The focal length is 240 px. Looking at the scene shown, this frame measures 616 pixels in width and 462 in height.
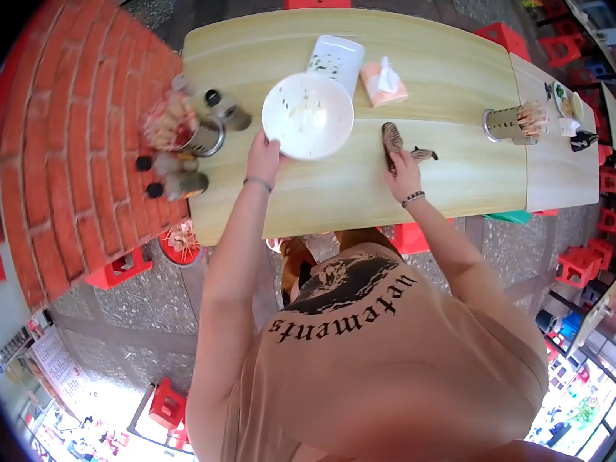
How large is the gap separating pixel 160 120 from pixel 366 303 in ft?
1.538

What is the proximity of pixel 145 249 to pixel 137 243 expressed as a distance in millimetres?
1282

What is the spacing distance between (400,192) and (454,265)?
0.209 metres

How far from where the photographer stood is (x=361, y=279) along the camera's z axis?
11.91 inches

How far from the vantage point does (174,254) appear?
3.655 feet

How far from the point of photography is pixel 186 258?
3.795 feet

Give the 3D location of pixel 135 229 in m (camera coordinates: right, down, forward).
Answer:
(-0.343, -0.005, 0.376)

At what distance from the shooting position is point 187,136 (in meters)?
0.438

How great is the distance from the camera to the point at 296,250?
48.70 inches

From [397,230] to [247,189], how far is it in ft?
2.482

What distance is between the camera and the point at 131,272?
3.942 feet

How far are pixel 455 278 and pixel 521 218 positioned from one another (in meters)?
1.205

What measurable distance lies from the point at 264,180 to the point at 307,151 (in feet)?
0.391

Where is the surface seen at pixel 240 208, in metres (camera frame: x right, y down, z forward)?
(-0.112, -0.038, 0.379)

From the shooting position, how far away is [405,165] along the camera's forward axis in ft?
1.680

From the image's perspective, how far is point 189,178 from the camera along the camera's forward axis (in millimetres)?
525

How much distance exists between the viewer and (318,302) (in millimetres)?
302

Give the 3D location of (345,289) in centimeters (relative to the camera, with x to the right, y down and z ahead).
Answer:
(4.9, 7.7, 30.4)
